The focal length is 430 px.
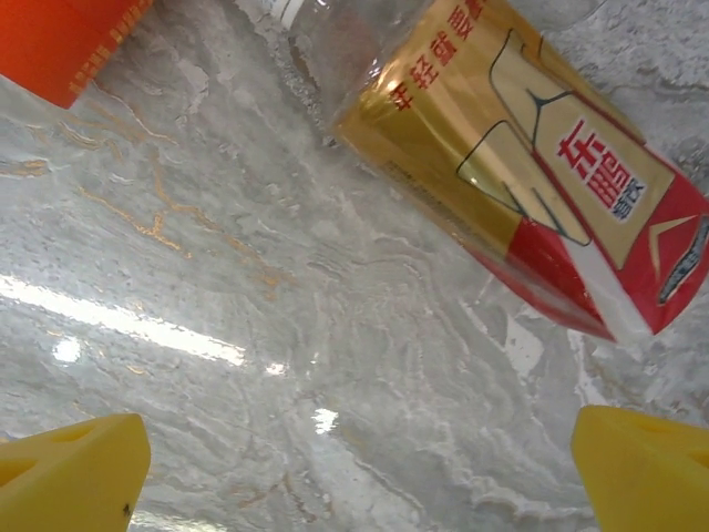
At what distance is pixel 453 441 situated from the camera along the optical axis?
0.233 meters

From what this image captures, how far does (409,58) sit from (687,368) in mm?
258

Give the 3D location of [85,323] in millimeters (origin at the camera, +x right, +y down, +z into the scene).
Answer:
(-112, 23, 177)

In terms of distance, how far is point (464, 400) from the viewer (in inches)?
8.94

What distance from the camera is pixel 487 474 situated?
0.245 m

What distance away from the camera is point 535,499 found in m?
0.258

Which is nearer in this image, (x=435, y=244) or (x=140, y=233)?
(x=140, y=233)

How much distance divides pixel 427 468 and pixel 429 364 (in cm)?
6.4

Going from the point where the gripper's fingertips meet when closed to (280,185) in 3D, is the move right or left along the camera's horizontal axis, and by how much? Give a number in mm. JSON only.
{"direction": "left", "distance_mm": 32}

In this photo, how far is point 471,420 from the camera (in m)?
0.232

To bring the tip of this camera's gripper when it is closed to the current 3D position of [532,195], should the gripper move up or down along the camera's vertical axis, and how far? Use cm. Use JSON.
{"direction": "up", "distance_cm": 5.7}

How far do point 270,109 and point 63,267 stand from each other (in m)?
0.103

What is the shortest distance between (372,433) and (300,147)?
0.145 metres

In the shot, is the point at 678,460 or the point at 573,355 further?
the point at 573,355

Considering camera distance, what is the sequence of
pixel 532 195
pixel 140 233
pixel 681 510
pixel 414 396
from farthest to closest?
pixel 414 396, pixel 140 233, pixel 532 195, pixel 681 510

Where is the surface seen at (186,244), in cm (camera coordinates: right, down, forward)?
(-6.9, -0.9, 17.7)

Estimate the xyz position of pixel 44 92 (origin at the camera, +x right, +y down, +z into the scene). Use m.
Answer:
(-0.083, -0.047, 0.115)

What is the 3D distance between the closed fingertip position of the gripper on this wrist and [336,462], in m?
0.144

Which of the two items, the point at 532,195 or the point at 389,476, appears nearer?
the point at 532,195

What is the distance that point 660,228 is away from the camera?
148 millimetres

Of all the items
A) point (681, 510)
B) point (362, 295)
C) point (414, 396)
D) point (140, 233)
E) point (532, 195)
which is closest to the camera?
point (681, 510)

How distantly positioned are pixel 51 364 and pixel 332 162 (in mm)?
145

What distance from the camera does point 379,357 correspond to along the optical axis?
210 mm

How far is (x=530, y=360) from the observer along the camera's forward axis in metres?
0.229

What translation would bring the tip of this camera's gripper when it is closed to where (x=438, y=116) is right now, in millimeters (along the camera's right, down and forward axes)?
(22, -77, 26)

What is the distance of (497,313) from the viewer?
0.217 meters

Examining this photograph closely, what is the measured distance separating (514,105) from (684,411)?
0.818 ft
